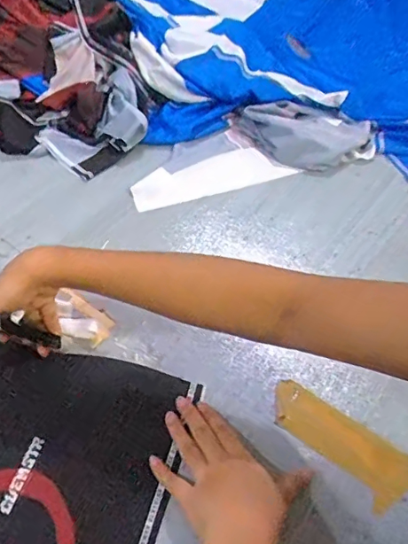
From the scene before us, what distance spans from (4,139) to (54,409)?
0.466m

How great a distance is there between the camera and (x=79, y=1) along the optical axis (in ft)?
2.974

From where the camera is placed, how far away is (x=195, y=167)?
730 millimetres

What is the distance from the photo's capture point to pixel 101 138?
0.758 m

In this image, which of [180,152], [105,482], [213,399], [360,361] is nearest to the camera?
[360,361]

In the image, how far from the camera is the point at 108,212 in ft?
2.196

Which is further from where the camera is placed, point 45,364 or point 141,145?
point 141,145

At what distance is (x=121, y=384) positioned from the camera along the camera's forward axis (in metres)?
0.495

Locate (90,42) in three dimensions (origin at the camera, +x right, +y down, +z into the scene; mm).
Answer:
(-199, -403, 845)

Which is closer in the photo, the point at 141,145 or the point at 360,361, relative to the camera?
the point at 360,361

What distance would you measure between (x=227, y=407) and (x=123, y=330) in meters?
0.143

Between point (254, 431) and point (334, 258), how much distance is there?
0.815ft

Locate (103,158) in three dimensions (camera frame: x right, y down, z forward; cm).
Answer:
(-15.1, -17.1, 73.2)

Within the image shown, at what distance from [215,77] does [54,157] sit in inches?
11.41

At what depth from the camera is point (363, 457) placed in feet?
1.494

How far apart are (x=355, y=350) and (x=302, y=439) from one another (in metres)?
0.147

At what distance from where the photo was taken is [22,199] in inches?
26.65

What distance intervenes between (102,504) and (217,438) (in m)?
0.113

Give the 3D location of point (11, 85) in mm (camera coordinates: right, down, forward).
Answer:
(-321, -312, 805)

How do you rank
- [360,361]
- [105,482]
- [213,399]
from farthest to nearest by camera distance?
[213,399]
[105,482]
[360,361]

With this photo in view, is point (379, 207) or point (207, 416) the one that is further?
point (379, 207)

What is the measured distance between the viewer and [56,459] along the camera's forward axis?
45.6 cm

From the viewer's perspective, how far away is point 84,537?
418 mm
